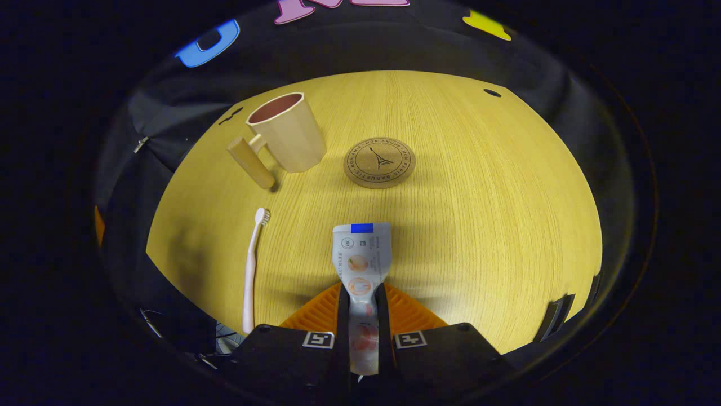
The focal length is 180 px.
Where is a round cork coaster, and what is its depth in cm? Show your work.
Pixel: (379, 162)
Edges: (343, 163), (414, 163)
Size in pixels = 414 - 343 = 71 px
Actual size ≈ 9.5 cm
Depth = focal length · actual size / size in pixels = 180 · 9.5 / 71 = 24.1 cm
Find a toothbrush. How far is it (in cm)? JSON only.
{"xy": [261, 215], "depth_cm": 21.4}
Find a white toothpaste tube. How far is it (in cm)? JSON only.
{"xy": [361, 240], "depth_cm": 13.6}
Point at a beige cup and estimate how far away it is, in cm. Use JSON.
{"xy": [281, 123], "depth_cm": 17.2}
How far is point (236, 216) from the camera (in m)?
0.23
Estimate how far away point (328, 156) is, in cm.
25.4
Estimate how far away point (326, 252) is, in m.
0.19
